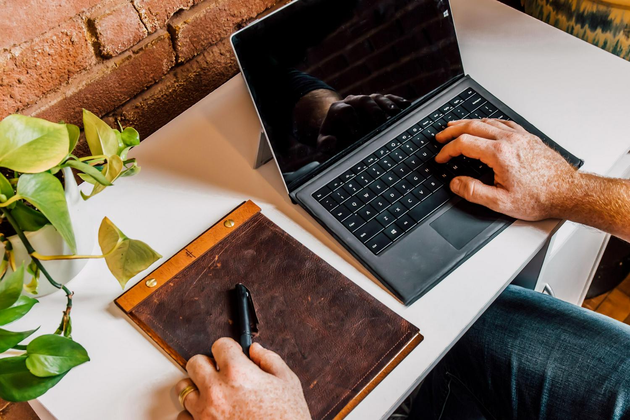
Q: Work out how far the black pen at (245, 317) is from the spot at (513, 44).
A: It comes to 59.0 cm.
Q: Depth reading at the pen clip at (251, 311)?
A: Close to 89.6 cm.
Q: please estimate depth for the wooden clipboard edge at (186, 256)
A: 94.8 cm or so.
